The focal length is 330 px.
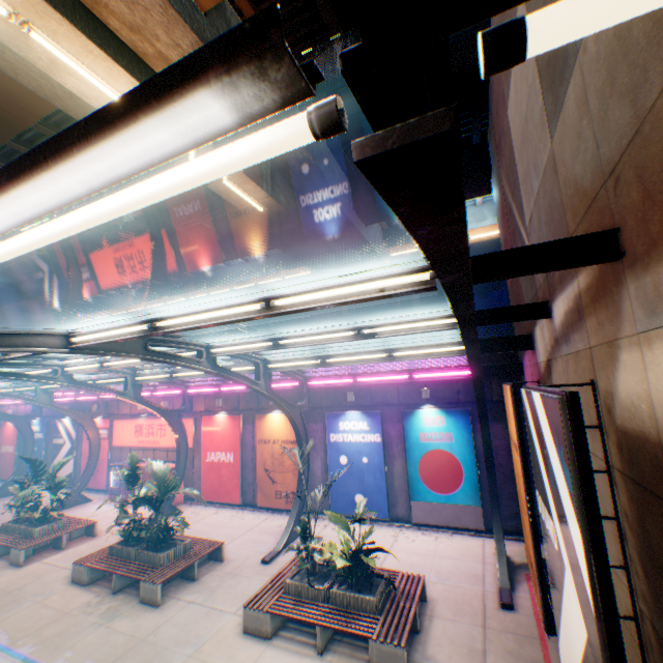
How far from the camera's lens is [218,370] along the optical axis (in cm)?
1012

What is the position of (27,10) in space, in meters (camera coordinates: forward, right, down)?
(5.74, -5.27, -5.55)

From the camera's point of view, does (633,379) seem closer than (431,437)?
Yes

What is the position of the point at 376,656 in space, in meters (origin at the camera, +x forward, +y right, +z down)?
(6.71, 0.91, 6.57)

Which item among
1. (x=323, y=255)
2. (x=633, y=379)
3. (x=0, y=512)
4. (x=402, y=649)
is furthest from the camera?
(x=0, y=512)

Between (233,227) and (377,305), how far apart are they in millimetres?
11502

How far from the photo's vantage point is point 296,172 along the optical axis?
12.5 m

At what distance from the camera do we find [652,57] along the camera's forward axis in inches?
90.0

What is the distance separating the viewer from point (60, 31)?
6.09 meters

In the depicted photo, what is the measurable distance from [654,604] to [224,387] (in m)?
15.9

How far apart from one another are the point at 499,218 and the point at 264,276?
52.4ft

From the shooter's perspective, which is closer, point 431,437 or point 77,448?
point 431,437

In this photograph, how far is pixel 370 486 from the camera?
1402 cm

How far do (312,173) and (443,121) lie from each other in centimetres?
1288

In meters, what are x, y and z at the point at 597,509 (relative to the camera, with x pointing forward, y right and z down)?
(2.22, 1.78, 1.19)

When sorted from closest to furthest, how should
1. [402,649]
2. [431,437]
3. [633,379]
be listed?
[633,379], [402,649], [431,437]

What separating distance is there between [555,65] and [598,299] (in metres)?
3.05

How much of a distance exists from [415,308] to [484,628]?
29.4 metres

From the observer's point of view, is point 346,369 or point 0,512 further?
point 0,512

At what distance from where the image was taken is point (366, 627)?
7.05 metres

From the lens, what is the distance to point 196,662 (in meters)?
7.16

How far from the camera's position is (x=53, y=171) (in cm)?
118

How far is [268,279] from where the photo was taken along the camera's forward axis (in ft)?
80.6
